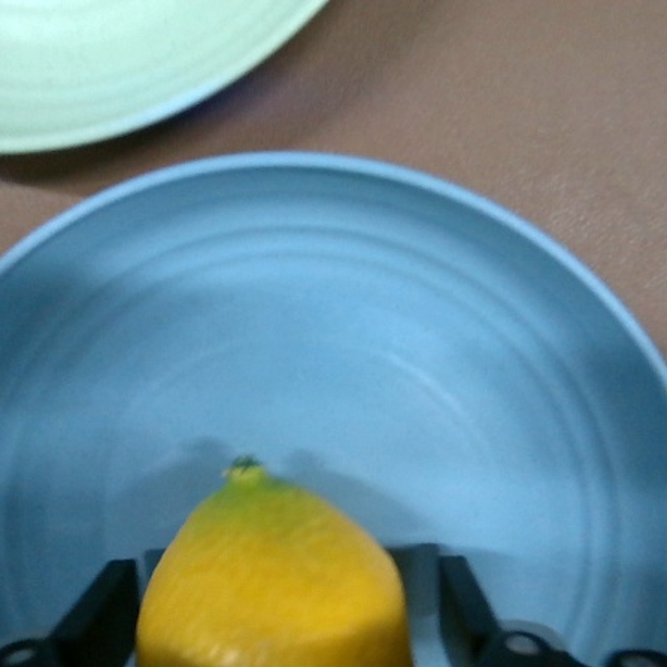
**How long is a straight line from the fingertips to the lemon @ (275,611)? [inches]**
2.2

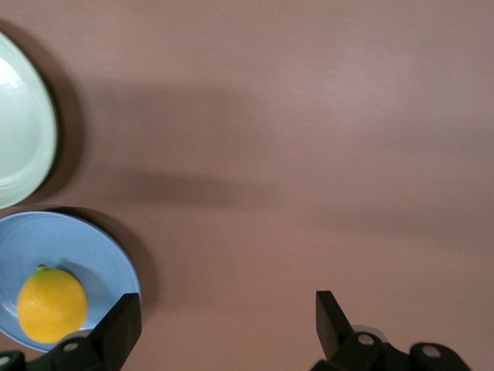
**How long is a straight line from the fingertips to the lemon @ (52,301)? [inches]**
11.0

